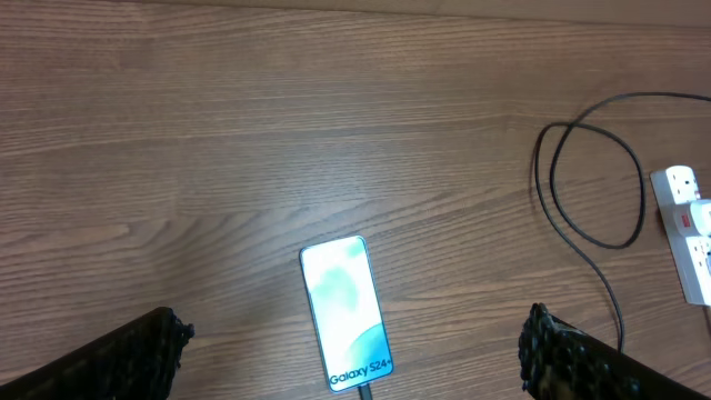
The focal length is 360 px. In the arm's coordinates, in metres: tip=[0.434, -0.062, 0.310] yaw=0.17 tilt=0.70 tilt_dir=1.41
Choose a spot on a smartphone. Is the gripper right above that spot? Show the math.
Smartphone: pixel (357, 357)
Spot straight below the gripper: (278, 288)
Error right in the picture ~ 0.088 m
Error up in the picture ~ -0.073 m
Picture right, in the arm's axes = (cos(yaw), sin(yaw)) = (cos(0.17), sin(0.17)) = (0.986, 0.169)
Picture up, in the arm's axes = (-sin(yaw), cos(yaw)) = (-0.169, 0.986)
Move = error right * picture right + error up * picture up = 0.088 * (0.986, 0.169) + (-0.073) * (-0.169, 0.986) = (0.099, -0.057) m
Target = tip + move = (0.434, -0.062) + (0.099, -0.057) = (0.533, -0.119) m
Length of the move = sqrt(0.099**2 + (-0.057)**2) = 0.114 m
Lined up (within 0.02 m)? 0.114 >= 0.02, so no
